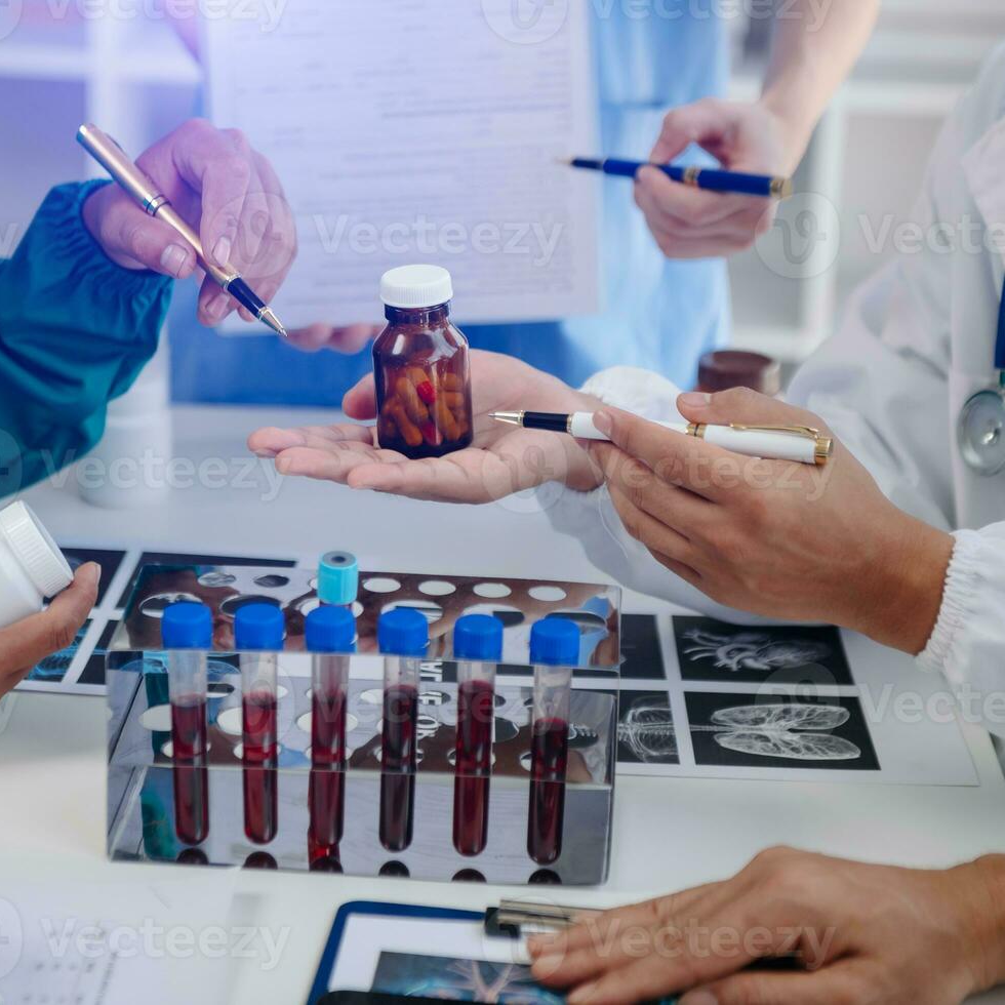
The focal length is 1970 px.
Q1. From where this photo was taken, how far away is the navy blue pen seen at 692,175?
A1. 108.2 cm

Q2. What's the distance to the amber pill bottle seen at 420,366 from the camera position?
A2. 89.9 cm

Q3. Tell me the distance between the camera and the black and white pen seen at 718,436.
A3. 83.9 cm

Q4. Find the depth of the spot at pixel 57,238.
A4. 102.4 cm

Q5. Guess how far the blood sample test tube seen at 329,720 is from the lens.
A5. 81.0 cm

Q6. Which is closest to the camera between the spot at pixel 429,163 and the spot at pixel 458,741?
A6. The spot at pixel 458,741

